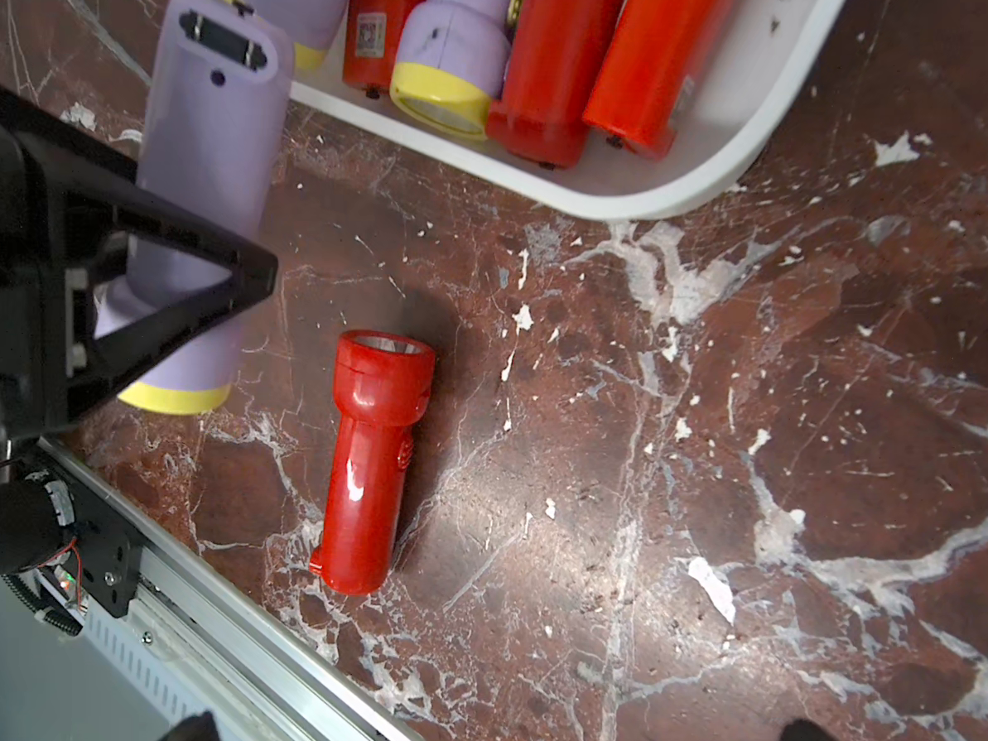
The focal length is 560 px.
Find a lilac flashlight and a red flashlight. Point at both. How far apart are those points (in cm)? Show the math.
Lilac flashlight: at (445, 86), depth ~ 20.9 cm
Red flashlight: at (385, 366), depth ~ 24.3 cm
Difference across the image ~ 9.9 cm
Depth difference = 24.3 - 20.9 = 3.4 cm
Distance = sqrt(difference across the image**2 + depth difference**2) = sqrt(9.9**2 + 3.4**2) = 10.5 cm
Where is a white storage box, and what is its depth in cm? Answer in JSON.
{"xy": [771, 28], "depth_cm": 19.6}
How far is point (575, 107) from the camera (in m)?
0.203
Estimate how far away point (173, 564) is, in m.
0.399
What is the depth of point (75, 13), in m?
0.384
